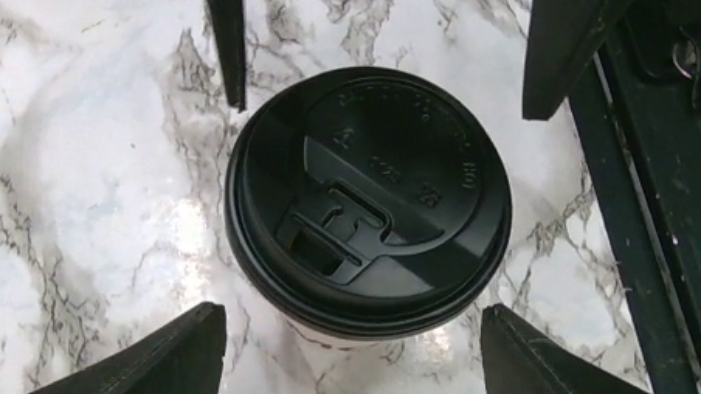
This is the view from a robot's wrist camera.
the black lid at [368, 197] width across: 85 mm.
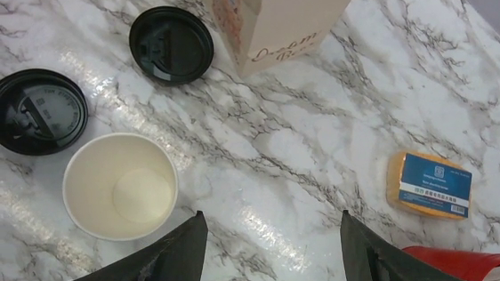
the lid at [171, 42] width across: 91 mm.
